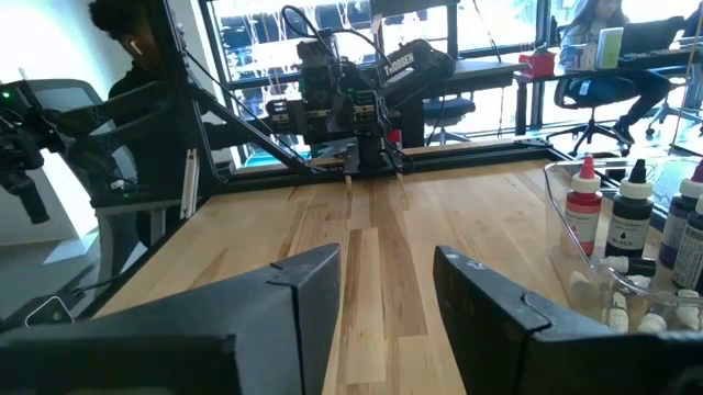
[request] Determine the length of the small dark bottle at pixel (633, 203). Use cm.
[reply] 10.6 cm
[request] Guess how far the small dark bottle at pixel (633, 203) is from the lens. Use cm.
[reply] 36.3 cm
